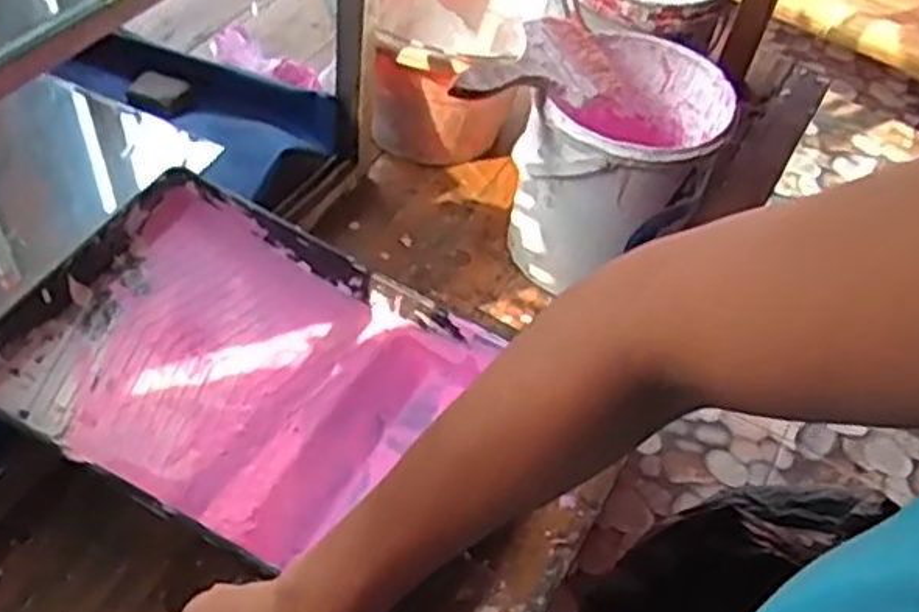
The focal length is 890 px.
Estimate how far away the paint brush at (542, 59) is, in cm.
76.2
